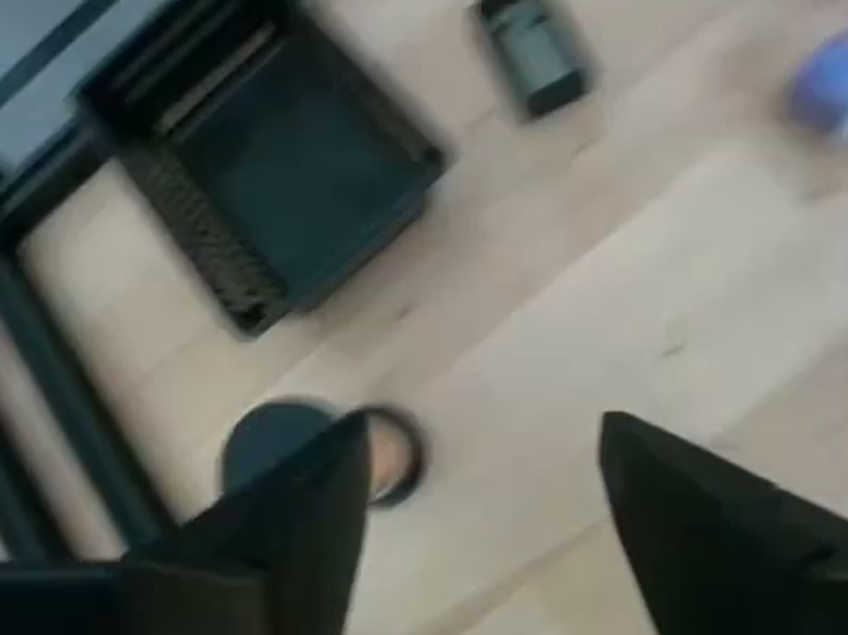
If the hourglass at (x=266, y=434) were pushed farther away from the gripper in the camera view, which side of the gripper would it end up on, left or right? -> left
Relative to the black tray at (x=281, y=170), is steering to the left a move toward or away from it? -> toward
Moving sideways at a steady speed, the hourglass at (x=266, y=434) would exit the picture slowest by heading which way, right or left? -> right
